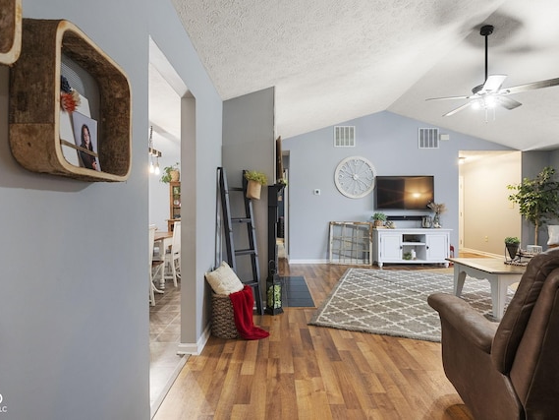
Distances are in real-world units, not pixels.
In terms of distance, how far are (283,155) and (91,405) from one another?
6.84 m

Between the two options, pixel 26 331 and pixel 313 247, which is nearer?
pixel 26 331

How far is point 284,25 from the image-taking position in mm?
2543

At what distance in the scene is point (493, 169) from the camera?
26.2 feet

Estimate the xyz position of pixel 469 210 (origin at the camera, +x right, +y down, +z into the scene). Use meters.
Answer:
(5.02, 0.00, 8.93)

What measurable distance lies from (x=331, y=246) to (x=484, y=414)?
17.7 feet

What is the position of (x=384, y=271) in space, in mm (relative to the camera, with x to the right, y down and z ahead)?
(1834, 1080, 5863)

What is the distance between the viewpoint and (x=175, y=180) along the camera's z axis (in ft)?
22.9

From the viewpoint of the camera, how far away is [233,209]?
12.5ft

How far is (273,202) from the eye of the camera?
3.77 m

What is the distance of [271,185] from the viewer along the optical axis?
3.77m

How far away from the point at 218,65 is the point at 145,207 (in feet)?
5.64

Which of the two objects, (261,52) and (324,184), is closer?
(261,52)

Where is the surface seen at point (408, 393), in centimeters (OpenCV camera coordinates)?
(79, 113, 207)

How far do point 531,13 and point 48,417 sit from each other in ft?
15.7

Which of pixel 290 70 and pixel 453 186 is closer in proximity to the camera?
pixel 290 70

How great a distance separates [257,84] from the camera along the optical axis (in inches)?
139

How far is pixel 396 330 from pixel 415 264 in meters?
3.86

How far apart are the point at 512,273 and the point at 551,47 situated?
2.76 meters

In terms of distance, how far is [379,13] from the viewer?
2.86 m

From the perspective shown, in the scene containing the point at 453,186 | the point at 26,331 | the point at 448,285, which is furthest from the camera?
the point at 453,186

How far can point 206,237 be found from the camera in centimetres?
296

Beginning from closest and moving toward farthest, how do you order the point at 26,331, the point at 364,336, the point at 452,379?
the point at 26,331
the point at 452,379
the point at 364,336
